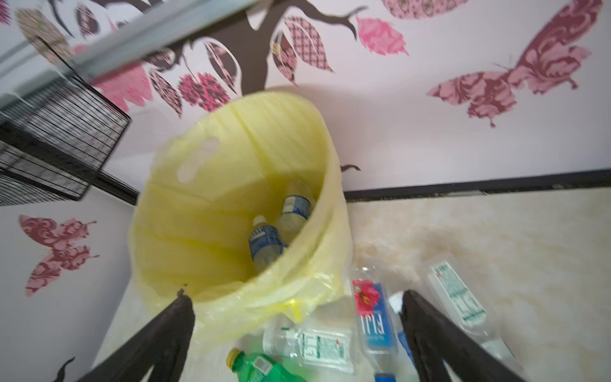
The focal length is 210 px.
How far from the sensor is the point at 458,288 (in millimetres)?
310

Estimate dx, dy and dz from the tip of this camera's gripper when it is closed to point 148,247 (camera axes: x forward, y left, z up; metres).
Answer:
(0.163, 0.176, -0.024)

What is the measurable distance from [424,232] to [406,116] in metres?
0.213

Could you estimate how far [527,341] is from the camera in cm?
30.3

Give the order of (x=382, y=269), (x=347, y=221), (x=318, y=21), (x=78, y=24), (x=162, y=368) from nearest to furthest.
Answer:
1. (x=162, y=368)
2. (x=347, y=221)
3. (x=318, y=21)
4. (x=78, y=24)
5. (x=382, y=269)

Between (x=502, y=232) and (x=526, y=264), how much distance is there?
2.04 inches

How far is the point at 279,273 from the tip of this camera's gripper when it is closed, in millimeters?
88

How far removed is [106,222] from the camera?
641 mm

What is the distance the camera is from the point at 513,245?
35.9 cm

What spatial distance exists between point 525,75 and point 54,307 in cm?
103.5

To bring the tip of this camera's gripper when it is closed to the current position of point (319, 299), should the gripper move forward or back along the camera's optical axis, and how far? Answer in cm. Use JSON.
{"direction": "forward", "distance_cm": 13.6}

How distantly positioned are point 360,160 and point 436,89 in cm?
18.0

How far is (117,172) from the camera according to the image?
2.065 ft

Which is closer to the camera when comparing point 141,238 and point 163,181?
point 141,238

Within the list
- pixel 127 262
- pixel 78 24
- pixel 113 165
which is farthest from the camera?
pixel 127 262

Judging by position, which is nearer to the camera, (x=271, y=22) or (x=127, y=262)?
(x=271, y=22)

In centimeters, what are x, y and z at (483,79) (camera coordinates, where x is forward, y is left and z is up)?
(30.3, -26.6, 13.6)

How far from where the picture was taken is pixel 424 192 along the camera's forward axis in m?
0.464

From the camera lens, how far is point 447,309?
31.1 cm

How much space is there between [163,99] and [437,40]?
43.5 cm

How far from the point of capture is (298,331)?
0.362 metres

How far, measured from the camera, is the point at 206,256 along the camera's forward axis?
34.1 cm

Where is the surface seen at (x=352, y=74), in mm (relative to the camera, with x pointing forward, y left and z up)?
(317, -83, 148)

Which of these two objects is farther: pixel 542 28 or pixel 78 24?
pixel 78 24

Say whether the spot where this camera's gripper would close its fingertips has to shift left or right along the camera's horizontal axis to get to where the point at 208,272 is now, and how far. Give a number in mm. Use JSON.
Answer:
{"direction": "left", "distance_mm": 132}

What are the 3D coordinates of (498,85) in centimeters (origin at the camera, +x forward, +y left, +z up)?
(30.9, -29.1, 13.0)

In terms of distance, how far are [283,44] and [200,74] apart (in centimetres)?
14.4
